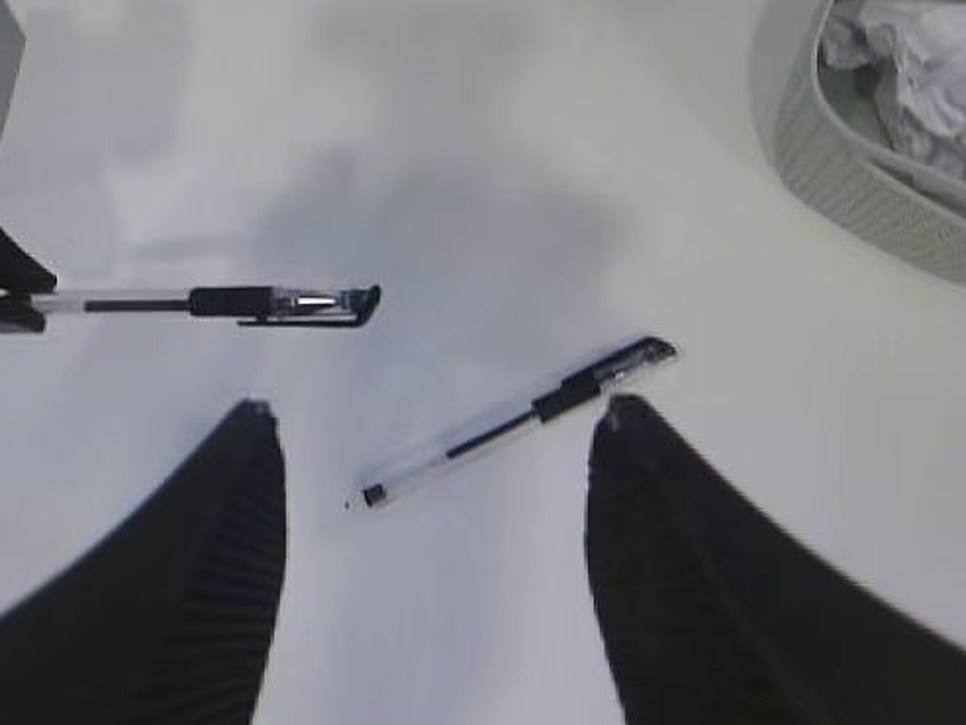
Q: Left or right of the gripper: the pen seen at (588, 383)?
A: right
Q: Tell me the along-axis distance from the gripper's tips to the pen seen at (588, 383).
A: 25.7 centimetres
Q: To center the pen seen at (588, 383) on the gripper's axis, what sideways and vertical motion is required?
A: 7.5 centimetres right, 16.7 centimetres down
